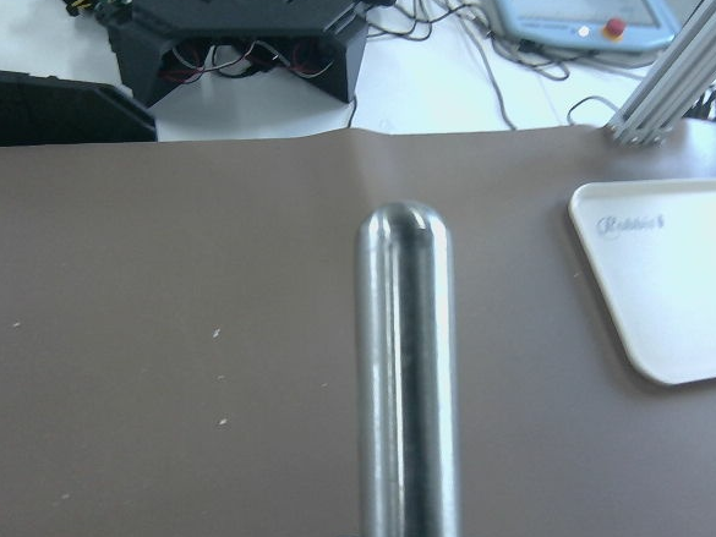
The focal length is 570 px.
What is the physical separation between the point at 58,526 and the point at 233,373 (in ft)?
0.504

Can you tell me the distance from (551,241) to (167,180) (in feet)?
1.357

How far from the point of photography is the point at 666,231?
69.4 centimetres

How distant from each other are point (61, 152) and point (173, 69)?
0.842 ft

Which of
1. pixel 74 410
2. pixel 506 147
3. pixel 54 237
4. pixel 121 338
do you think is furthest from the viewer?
pixel 506 147

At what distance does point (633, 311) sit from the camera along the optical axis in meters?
0.613

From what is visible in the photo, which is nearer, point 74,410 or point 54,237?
point 74,410

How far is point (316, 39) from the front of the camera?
30.33 inches

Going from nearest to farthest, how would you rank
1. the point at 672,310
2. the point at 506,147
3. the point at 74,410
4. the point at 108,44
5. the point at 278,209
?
the point at 74,410
the point at 278,209
the point at 672,310
the point at 506,147
the point at 108,44

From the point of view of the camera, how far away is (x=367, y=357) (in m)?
0.109

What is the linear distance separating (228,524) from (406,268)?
35.6cm

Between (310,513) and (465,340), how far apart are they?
0.212m

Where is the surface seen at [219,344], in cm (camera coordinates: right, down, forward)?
(-11.4, 6.2, 47.1)

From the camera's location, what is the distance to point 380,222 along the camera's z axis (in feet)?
0.368

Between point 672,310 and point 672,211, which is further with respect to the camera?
point 672,211

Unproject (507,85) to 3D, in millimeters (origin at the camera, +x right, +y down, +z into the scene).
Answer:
(248, -305, 940)

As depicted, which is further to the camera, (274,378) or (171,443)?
(274,378)

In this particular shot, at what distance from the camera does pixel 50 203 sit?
0.501 m

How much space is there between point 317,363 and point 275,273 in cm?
9.5

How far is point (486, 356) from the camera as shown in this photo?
532 mm

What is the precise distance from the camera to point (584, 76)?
101.6cm

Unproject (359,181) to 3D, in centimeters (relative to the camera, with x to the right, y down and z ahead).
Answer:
(0.1, -9.3, 61.2)

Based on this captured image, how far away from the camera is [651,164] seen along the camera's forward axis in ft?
2.517
